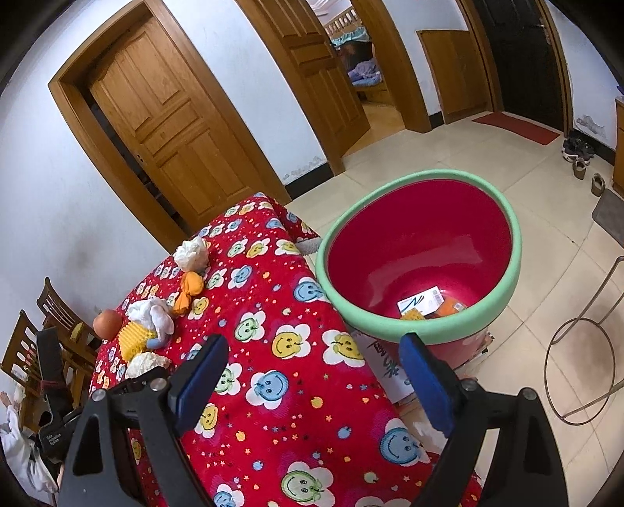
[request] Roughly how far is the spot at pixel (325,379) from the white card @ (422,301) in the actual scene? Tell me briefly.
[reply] Close to 0.329 m.
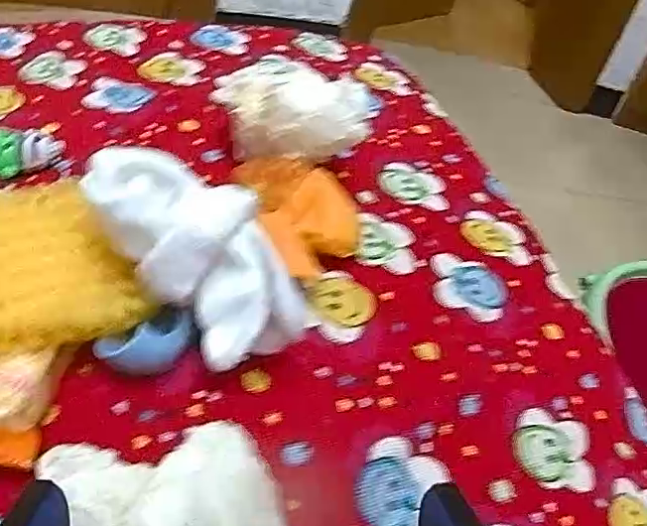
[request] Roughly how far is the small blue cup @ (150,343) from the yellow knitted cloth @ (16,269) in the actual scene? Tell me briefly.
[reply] Close to 0.049 m.
